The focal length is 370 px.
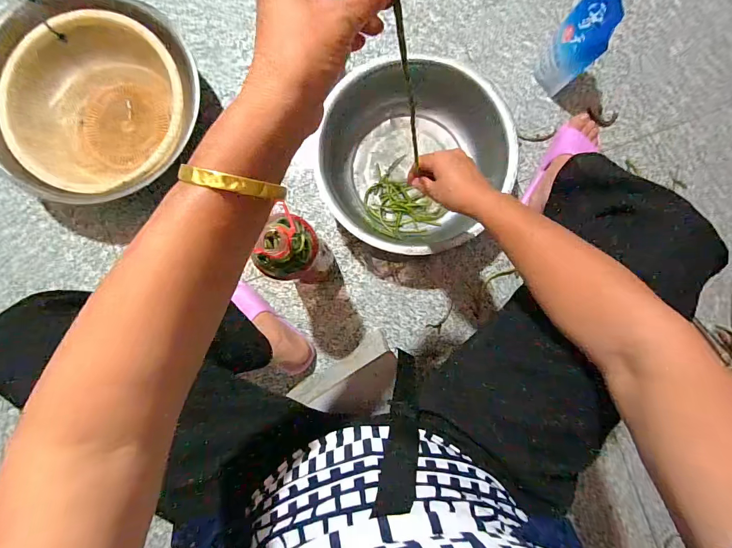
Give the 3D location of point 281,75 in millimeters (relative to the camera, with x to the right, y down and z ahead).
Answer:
(-45, -105, 194)

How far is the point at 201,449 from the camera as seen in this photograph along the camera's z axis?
1.393 ft

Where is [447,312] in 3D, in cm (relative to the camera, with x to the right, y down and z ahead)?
(16.0, 7.7, 73.0)

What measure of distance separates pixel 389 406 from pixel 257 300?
0.382 m

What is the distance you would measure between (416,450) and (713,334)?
2.473 ft

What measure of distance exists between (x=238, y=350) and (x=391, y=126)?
51.2 cm

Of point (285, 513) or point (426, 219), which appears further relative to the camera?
point (426, 219)

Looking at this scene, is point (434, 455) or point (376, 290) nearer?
point (434, 455)

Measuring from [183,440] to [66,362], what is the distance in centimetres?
28.3

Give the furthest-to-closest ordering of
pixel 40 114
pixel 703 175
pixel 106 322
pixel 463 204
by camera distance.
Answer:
pixel 703 175 → pixel 40 114 → pixel 463 204 → pixel 106 322

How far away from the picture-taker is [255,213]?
223 mm

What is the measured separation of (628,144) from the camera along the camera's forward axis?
2.429 feet

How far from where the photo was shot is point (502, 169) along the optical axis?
2.144 feet

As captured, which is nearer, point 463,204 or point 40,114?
point 463,204

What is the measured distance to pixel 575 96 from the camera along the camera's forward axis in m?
0.734

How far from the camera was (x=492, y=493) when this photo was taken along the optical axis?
33.6 cm

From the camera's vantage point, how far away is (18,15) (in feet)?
2.118

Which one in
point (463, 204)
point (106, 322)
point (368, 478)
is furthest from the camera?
point (463, 204)

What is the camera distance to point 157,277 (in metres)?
0.189

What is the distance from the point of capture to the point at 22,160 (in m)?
0.627

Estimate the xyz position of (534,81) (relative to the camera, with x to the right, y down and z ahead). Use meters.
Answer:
(0.337, -0.385, 0.740)

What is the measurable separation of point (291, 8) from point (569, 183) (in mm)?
483

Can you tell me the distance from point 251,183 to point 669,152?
2.940ft
